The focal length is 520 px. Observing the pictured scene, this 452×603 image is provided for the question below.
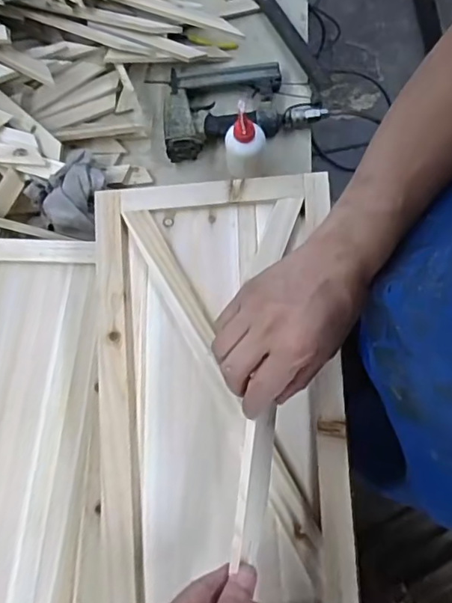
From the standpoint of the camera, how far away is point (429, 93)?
348mm

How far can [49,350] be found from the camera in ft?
2.018

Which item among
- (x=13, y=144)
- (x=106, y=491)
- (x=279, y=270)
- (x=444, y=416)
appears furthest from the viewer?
(x=13, y=144)

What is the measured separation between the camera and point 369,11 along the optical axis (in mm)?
1487

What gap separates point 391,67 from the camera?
4.825 ft

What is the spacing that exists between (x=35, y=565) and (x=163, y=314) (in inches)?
11.18

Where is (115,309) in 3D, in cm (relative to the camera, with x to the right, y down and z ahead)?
(-10.9, 0.4, 54.5)

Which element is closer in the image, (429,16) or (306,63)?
(306,63)

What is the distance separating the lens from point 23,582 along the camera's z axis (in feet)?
1.947

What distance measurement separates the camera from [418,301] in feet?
1.157

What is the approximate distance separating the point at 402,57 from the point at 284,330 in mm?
1429

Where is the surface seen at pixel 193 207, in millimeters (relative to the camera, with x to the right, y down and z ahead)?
(-35, -105, 564)

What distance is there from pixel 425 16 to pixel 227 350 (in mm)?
1714

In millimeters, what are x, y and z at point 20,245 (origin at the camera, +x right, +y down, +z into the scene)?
(-247, -73, 653)

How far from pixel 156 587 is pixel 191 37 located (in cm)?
73.1

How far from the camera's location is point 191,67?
2.505 feet

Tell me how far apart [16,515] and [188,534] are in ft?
0.656

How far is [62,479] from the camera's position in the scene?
60.7 centimetres

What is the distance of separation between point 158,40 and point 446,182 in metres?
0.567

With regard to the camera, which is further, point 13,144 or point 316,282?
point 13,144

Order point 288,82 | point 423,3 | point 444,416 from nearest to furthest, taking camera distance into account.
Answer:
point 444,416 < point 288,82 < point 423,3

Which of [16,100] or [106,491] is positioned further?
[16,100]

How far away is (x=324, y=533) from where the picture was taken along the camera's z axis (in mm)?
489
